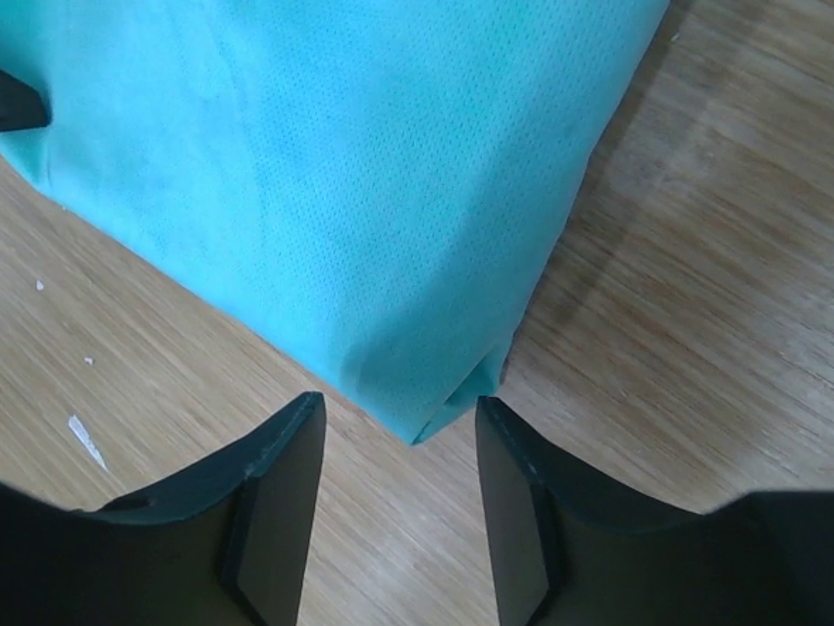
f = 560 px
[request] To grab the cloth at <354, 173>, do I steer left or right?
[reply] left
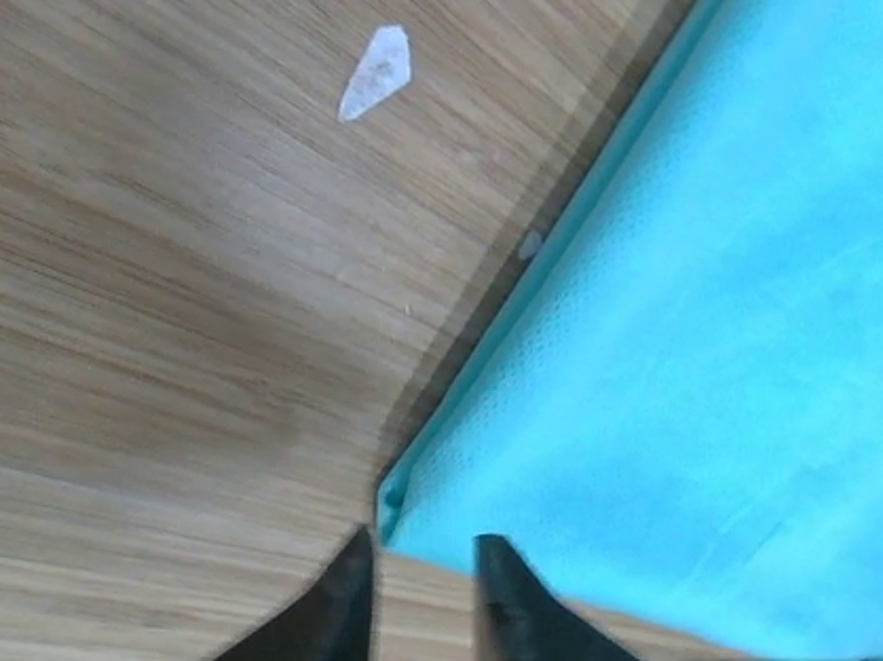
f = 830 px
[request] To grab the cloth at <810, 330>, do I steer left or right?
[reply] right
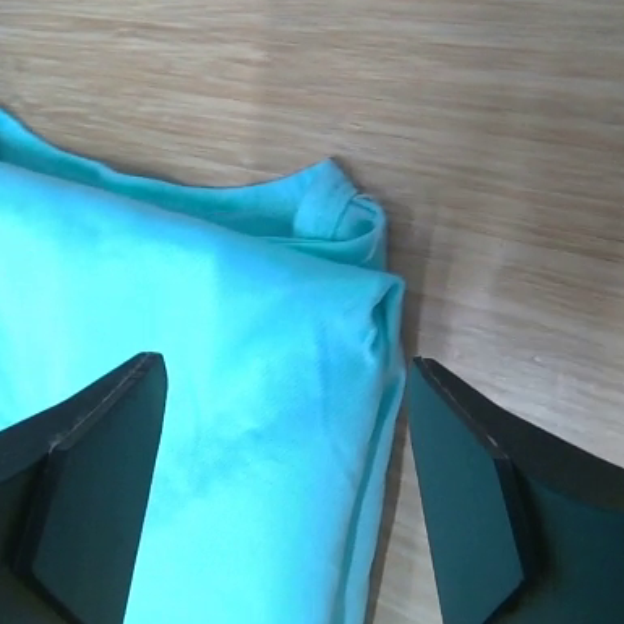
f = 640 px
[request] To grab the cloth at <70, 266>, do I steer left or right?
[reply] left
